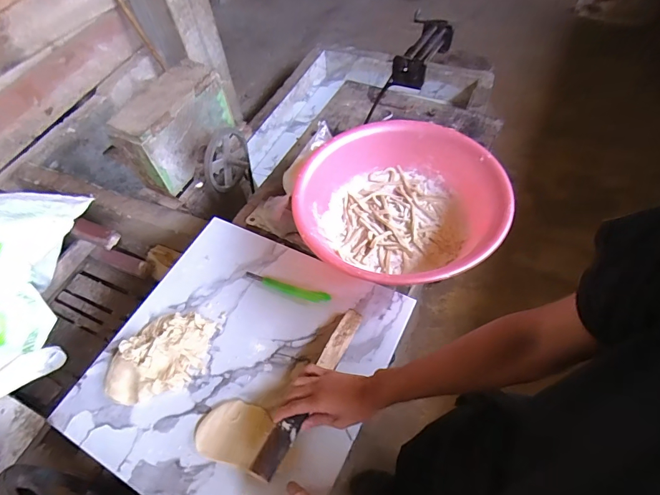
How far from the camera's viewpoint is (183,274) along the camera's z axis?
0.837 metres

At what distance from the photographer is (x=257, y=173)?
2235 millimetres

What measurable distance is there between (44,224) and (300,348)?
2.902ft

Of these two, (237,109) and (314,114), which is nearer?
(237,109)

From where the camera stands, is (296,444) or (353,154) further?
(353,154)

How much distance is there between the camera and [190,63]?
1.193m

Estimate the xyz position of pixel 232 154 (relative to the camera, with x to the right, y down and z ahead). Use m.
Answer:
(-0.315, -0.299, 1.255)

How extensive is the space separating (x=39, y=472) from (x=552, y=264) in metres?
1.947

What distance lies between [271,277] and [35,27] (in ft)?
4.859

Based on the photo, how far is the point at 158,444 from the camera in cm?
65.1

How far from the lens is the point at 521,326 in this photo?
42.7cm

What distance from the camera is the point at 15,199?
1117mm

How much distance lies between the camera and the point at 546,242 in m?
1.843

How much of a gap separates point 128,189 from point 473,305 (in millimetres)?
1702

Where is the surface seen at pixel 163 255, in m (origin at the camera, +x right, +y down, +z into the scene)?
(-0.562, 0.026, 1.313)

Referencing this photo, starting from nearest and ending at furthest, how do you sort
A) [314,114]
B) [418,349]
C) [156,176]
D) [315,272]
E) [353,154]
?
1. [315,272]
2. [353,154]
3. [156,176]
4. [418,349]
5. [314,114]

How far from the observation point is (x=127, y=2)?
175.0 cm

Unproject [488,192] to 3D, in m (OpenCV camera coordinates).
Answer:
(0.340, -0.118, 0.833)

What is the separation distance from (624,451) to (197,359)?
25.27 inches

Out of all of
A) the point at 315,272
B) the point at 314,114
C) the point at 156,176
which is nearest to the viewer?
the point at 315,272

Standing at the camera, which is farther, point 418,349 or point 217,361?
point 418,349

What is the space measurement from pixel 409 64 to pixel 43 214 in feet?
3.543

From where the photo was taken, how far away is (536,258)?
1.823m
